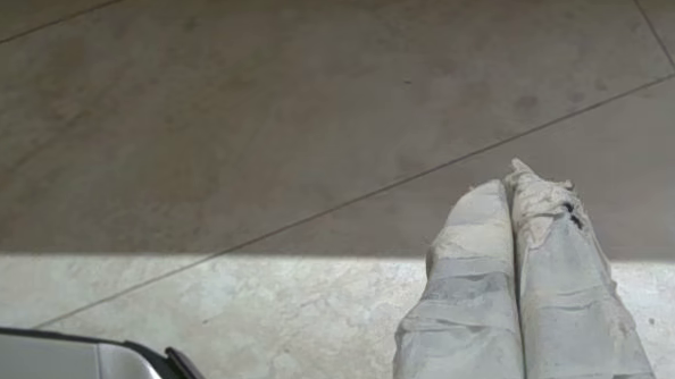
[request] What's the depth to the spot at pixel 531,70, in mm? Roughly is fine. Answer in a sentence.
[reply] The distance between the lens and the spot at pixel 531,70 is 775 mm.
[request] Camera distance of the spot at pixel 452,81, in mm? Roughly is fine. Answer in a sentence.
[reply] The spot at pixel 452,81 sits 786 mm from the camera.
[request] What is the depth value of the spot at pixel 599,39, in mm? Roughly is fine. Answer in a sentence.
[reply] From the viewpoint of this photo, the spot at pixel 599,39 is 775 mm away.
